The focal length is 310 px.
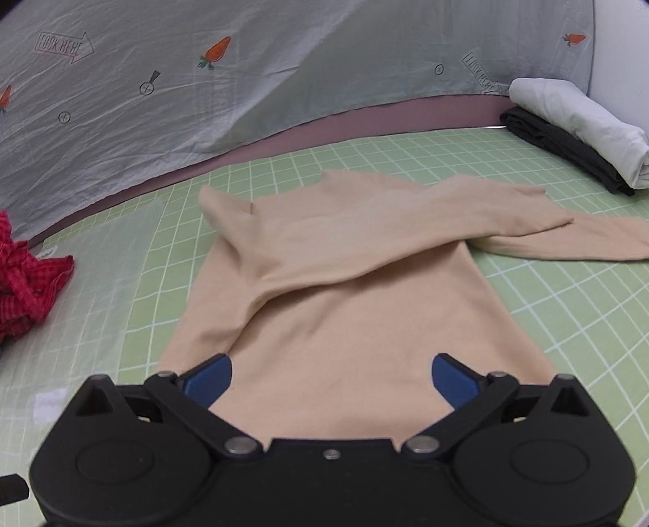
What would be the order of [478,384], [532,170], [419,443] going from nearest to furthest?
[419,443], [478,384], [532,170]

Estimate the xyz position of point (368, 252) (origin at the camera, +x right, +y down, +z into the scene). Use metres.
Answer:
(0.039, -0.010, 0.277)

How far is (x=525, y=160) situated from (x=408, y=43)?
0.321m

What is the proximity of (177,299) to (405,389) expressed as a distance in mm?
241

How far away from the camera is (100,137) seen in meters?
0.461

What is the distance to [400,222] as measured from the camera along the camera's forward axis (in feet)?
0.976

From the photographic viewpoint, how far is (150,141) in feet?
1.661

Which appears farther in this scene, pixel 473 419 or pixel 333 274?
pixel 333 274

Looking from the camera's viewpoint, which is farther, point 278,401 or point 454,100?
point 454,100

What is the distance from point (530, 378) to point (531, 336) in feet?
0.160

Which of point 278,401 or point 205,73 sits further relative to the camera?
point 205,73

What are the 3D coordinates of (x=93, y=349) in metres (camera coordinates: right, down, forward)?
(-0.252, 0.089, 0.258)

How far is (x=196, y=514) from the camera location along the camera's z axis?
34 mm

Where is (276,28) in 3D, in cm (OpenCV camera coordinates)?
(-8.6, -40.5, 41.5)

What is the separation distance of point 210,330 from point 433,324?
0.589ft

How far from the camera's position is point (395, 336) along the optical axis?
231 millimetres

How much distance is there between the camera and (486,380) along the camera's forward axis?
83 mm

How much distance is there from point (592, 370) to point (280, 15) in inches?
24.99

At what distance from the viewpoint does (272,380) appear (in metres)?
0.215

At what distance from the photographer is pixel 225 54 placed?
43.2 cm

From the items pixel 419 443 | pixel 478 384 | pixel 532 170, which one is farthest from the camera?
pixel 532 170

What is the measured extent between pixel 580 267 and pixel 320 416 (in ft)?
1.026

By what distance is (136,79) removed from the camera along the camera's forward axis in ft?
1.357
